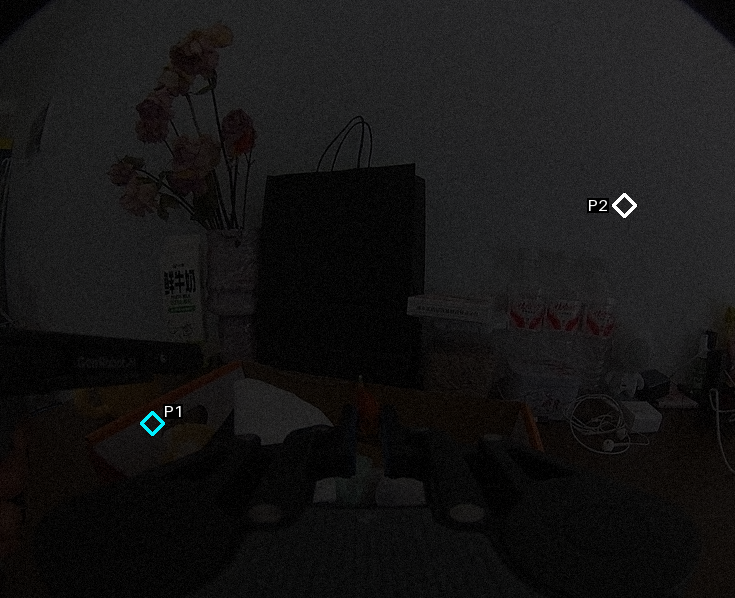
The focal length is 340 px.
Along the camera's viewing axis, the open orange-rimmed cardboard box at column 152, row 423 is 26.1 centimetres out.
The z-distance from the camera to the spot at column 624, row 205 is 42.7 centimetres.
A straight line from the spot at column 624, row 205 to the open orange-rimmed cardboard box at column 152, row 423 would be 71.5 centimetres long.
